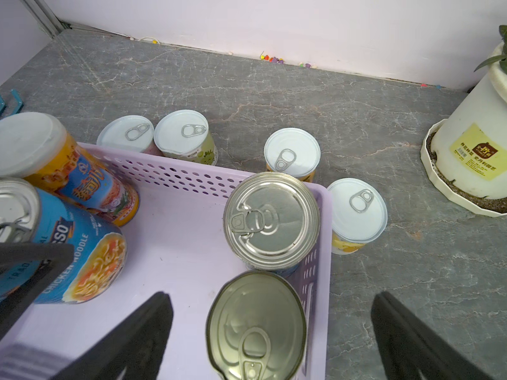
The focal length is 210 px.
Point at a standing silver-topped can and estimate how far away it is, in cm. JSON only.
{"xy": [257, 325], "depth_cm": 15.5}
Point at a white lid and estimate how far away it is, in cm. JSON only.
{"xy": [20, 144], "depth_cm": 18.2}
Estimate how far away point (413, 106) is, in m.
0.407
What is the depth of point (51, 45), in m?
0.486
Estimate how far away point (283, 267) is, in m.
0.173
